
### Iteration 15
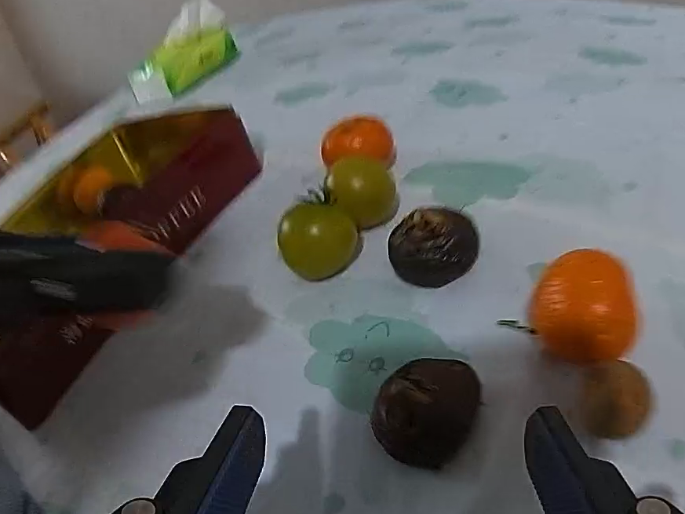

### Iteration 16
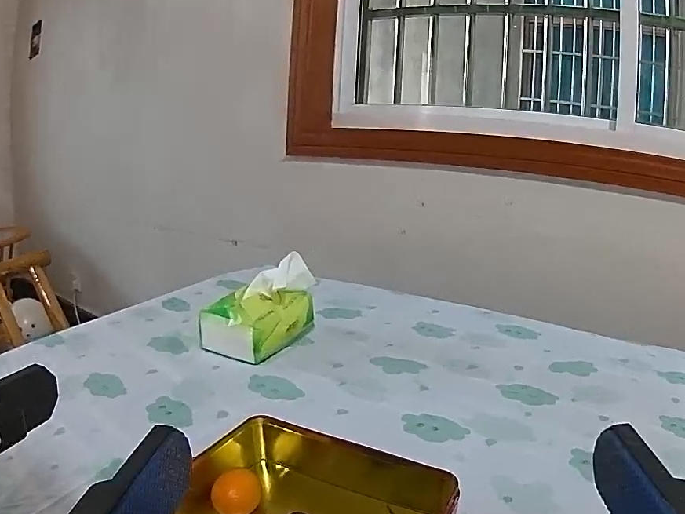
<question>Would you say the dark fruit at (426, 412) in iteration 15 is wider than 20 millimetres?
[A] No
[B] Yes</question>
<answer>[B]</answer>
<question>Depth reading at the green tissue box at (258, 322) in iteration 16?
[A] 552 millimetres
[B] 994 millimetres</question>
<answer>[A]</answer>
